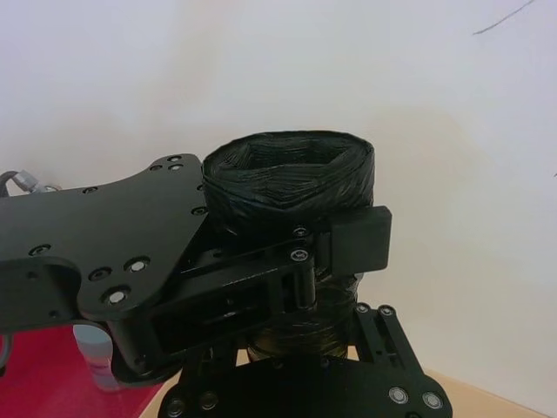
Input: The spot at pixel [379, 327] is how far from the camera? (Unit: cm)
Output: 13.9cm.
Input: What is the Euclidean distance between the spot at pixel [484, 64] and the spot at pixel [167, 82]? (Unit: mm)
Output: 224mm.
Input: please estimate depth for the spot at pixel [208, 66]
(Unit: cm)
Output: 25.6cm.
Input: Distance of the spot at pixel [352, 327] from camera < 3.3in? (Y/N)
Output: N.
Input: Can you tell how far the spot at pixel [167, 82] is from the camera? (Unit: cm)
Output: 27.6cm.
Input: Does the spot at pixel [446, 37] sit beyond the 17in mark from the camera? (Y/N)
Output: N.
